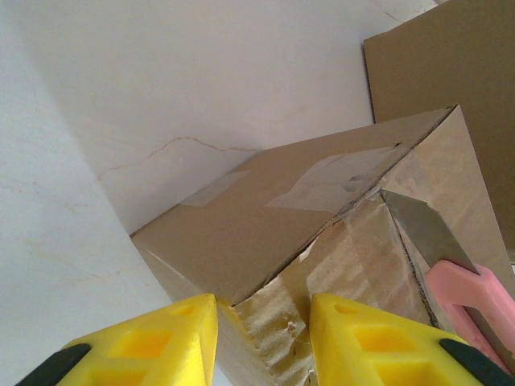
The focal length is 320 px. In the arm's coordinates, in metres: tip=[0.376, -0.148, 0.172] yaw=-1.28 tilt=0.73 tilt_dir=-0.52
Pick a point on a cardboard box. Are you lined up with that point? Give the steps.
Cardboard box: at (241, 233)
Where the gripper would land, going straight down: (263, 310)
Offset right in the picture: about 0.010 m (measured parallel to the ground, though from here the point appears left of the landing spot)
Offset up in the picture: about 0.020 m
Picture right, in the arm's axes = (cos(yaw), sin(yaw)) = (cos(-1.28), sin(-1.28)) = (0.287, -0.958)
Picture up, in the arm's axes = (-sin(yaw), cos(yaw)) = (0.958, 0.287)
Move = offset right * picture right + offset up * picture up = 0.010 * (0.287, -0.958) + 0.020 * (0.958, 0.287) = (0.022, -0.004) m
Goal = tip + move = (0.376, -0.148) + (0.022, -0.004) = (0.398, -0.152) m
Length of the move = sqrt(0.022^2 + (-0.004)^2) = 0.022 m
Lined up (within 0.02 m)? 0.022 >= 0.02, so no
